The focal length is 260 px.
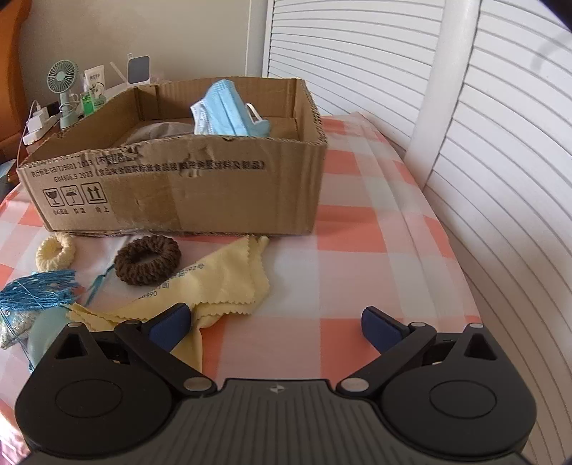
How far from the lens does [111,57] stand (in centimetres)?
60.5

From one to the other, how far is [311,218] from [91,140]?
270 mm

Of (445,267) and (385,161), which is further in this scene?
(385,161)

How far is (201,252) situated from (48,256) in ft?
0.47

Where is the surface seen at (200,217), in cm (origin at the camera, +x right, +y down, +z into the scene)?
(-5.4, -2.0, 18.4)

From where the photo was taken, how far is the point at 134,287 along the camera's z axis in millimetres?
166

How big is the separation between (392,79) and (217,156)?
0.37 meters

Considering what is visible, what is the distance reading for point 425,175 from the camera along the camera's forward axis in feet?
1.01

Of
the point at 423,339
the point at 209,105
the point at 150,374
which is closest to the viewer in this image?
the point at 150,374

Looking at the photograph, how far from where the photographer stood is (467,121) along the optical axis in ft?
0.73

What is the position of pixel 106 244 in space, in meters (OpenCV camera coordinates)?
(-0.143, -0.001, 0.191)

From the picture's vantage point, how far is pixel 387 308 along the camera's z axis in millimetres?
163

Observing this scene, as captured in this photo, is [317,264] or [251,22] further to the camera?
[251,22]

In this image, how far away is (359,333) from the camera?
15.1cm

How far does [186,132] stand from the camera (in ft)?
0.91

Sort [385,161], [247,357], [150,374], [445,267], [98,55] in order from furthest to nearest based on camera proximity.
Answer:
[98,55] → [385,161] → [445,267] → [247,357] → [150,374]

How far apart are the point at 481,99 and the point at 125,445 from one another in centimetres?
35.6

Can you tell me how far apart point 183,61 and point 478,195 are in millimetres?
954

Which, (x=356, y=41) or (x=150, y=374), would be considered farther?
(x=356, y=41)

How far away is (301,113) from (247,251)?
184mm

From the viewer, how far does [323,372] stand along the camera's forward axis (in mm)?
134

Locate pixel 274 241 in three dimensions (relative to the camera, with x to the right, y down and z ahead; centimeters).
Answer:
(-0.2, -0.3, 20.2)

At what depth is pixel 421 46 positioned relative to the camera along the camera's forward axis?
0.26m
